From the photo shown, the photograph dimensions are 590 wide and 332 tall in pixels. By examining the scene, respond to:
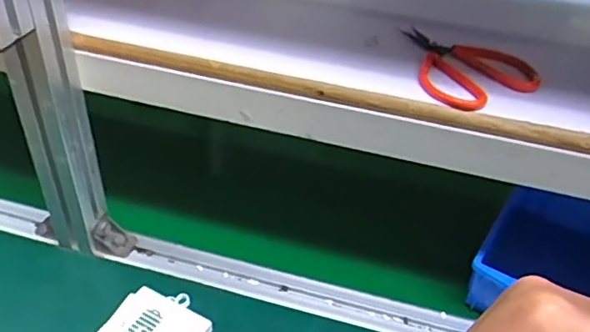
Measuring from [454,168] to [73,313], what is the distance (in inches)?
14.14

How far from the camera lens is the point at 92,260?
582 mm

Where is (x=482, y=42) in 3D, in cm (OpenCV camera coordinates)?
(18.7, -12.3, 56.8)

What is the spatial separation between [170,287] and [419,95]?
0.299 meters

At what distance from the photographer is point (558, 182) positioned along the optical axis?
17.09 inches

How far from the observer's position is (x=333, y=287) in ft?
1.867

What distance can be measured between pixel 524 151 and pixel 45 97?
15.25 inches

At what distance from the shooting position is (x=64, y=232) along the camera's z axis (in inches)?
22.87

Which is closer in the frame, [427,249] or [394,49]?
[394,49]

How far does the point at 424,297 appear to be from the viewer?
58.5 centimetres

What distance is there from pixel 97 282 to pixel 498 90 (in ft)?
1.332

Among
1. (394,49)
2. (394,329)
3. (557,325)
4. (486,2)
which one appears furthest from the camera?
(486,2)

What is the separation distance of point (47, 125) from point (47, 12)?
102 mm

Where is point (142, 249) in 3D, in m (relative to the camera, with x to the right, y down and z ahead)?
(-0.161, 0.087, 0.601)

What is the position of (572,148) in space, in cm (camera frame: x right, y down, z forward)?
(20.5, -1.3, 42.0)

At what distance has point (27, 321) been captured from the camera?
0.510 m

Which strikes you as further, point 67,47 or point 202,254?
point 202,254

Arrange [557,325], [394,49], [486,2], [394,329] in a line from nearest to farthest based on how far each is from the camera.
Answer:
[557,325], [394,49], [394,329], [486,2]

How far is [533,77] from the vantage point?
0.458 meters

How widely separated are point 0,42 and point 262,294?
12.80 inches

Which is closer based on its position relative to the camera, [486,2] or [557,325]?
[557,325]

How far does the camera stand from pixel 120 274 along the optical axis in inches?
22.41

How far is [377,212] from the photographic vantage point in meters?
0.631
